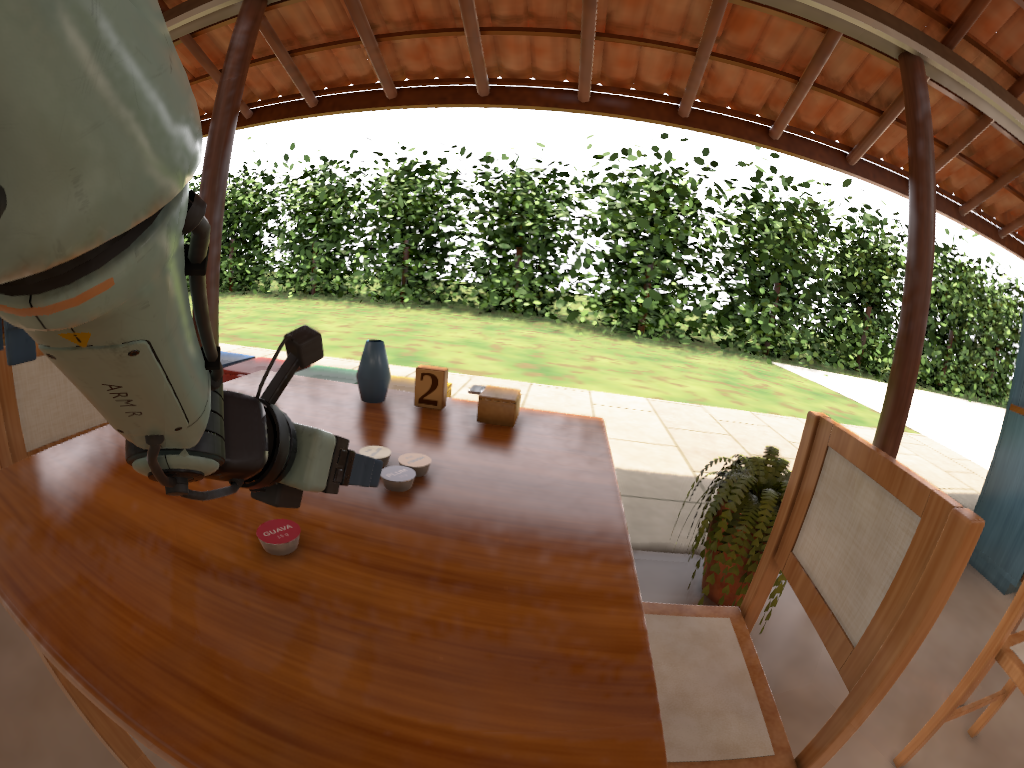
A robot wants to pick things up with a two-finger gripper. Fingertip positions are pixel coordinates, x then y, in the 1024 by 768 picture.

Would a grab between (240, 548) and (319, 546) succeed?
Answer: Yes

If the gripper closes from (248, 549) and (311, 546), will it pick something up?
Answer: Yes

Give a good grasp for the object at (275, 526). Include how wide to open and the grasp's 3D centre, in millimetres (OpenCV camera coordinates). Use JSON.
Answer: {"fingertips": [[248, 545], [311, 539]], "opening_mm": 65, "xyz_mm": [-225, 154, 370]}

